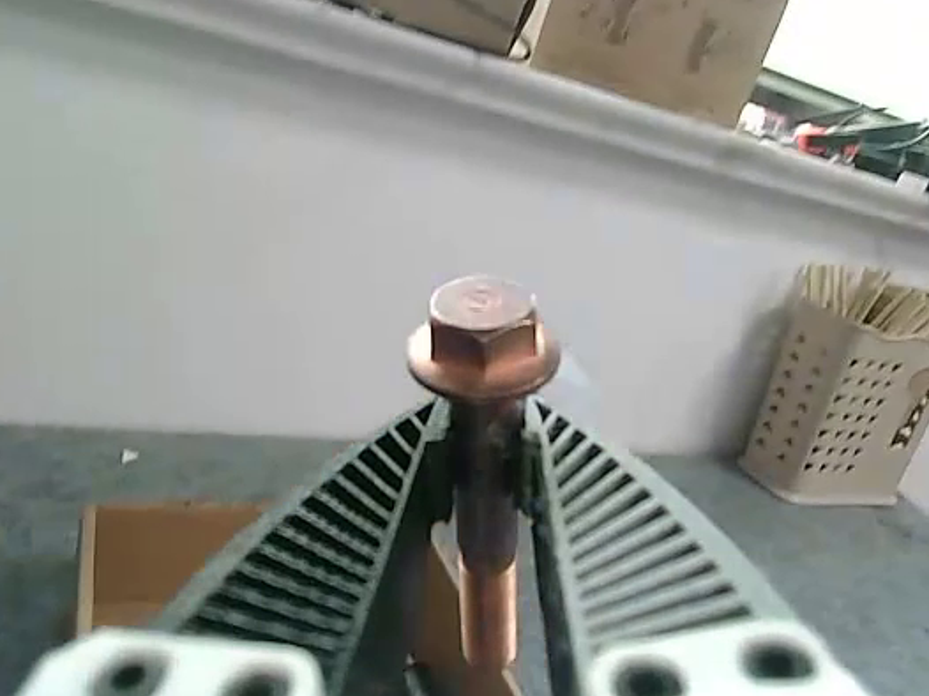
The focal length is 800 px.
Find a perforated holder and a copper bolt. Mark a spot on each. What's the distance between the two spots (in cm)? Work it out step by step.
Perforated holder: at (850, 401), depth: about 63.9 cm
Copper bolt: at (484, 352), depth: about 10.7 cm
Difference across the image: about 29.7 cm
Depth difference = 63.9 - 10.7 = 53.2 cm
Straight-line distance = sqrt(difference across the image^2 + depth difference^2) = sqrt(29.7^2 + 53.2^2) = 60.9 cm
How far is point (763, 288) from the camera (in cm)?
65.6
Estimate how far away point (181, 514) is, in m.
0.350
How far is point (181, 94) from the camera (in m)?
0.429
